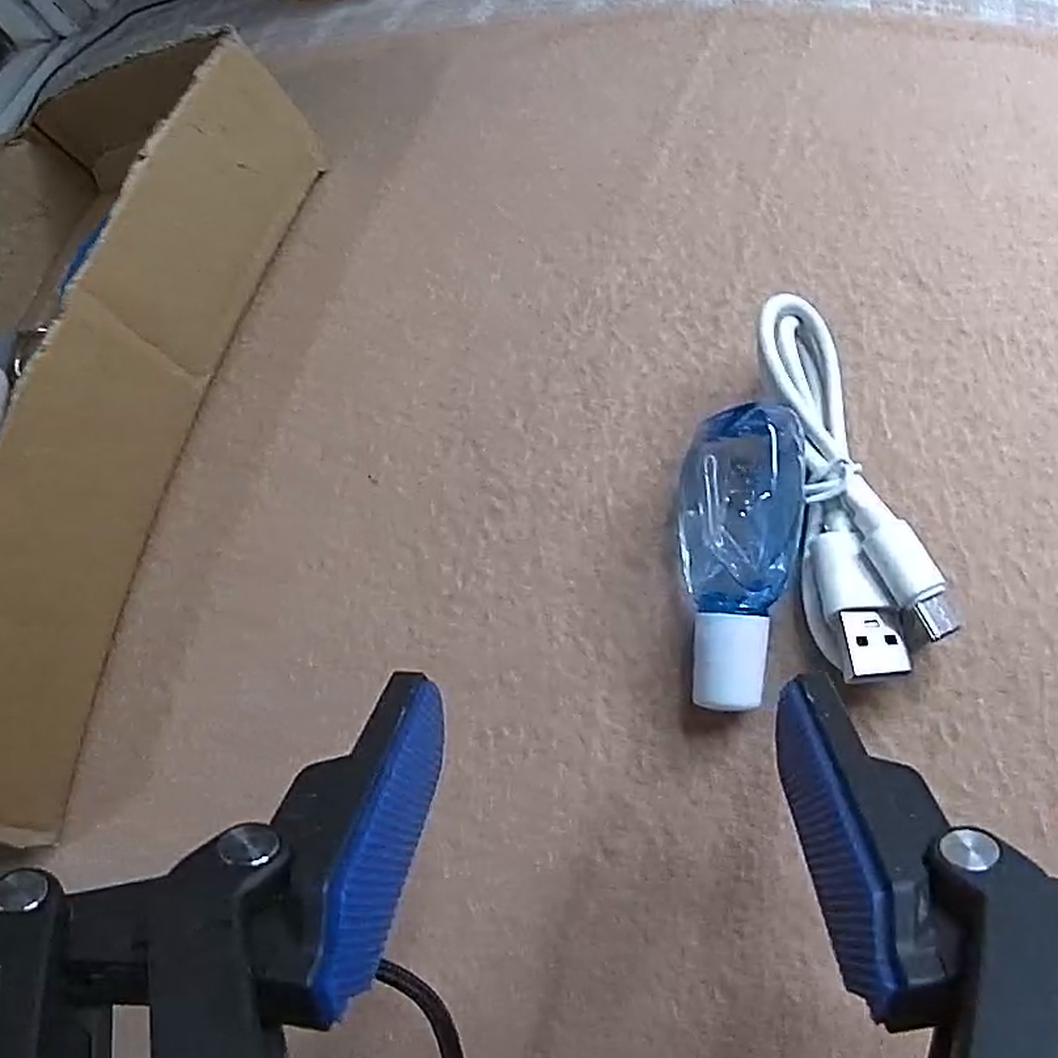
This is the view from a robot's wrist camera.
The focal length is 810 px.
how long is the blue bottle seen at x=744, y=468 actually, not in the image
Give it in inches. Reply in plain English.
End to end, the blue bottle seen at x=744, y=468 spans about 2.2 inches.
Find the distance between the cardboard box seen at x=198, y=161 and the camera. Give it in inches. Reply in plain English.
From the viewpoint of this photo, the cardboard box seen at x=198, y=161 is 7.9 inches away.
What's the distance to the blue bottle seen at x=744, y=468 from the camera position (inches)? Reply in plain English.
The range from the camera to the blue bottle seen at x=744, y=468 is 5.9 inches.
